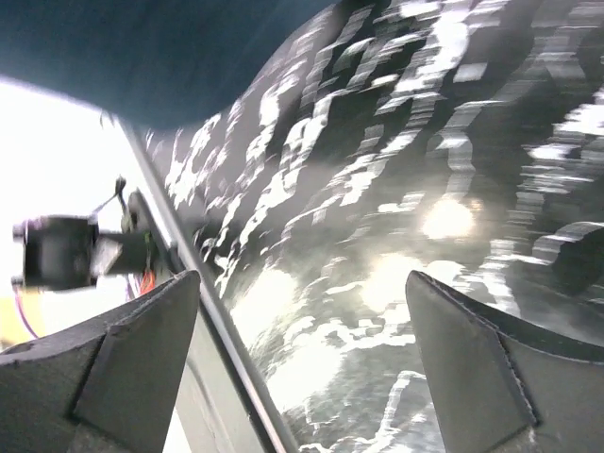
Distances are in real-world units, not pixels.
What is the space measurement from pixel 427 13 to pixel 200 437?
44.6 cm

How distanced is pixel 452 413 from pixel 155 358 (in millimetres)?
86

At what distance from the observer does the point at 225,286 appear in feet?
1.257

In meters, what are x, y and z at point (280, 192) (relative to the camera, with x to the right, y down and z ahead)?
(-0.022, -0.034, 0.328)

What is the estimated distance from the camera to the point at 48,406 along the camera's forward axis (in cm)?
6.3

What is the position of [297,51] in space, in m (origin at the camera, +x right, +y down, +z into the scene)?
(-0.007, -0.155, 0.318)

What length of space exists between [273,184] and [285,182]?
1.6 centimetres

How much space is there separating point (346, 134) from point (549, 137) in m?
0.133

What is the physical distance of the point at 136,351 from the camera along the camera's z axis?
94mm

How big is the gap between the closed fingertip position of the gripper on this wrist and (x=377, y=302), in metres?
0.124

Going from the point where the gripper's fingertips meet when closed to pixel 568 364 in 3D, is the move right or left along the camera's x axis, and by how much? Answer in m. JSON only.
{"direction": "right", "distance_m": 0.043}

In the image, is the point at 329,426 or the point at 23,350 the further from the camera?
the point at 329,426

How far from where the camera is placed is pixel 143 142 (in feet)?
1.729

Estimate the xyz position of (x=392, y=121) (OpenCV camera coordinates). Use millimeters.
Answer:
(59, -75, 253)

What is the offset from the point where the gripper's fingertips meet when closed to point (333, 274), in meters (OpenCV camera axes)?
(0.023, 0.014, 0.135)

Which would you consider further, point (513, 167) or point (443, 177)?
point (443, 177)

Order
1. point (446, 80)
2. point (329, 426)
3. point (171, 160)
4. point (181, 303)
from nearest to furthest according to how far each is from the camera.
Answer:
1. point (181, 303)
2. point (446, 80)
3. point (329, 426)
4. point (171, 160)

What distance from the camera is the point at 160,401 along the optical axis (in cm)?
10.9

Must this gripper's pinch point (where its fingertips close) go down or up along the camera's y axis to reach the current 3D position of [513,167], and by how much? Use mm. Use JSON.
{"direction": "up", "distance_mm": 54}

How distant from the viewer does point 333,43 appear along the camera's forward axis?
29.1 centimetres

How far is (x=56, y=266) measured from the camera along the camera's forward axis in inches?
14.89

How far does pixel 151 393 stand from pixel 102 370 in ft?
0.094

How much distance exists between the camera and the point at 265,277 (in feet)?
1.114

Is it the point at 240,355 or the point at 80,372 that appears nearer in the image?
the point at 80,372

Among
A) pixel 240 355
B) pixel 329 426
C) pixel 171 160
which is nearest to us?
pixel 329 426

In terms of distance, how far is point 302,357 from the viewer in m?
0.306

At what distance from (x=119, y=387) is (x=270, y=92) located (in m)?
0.304
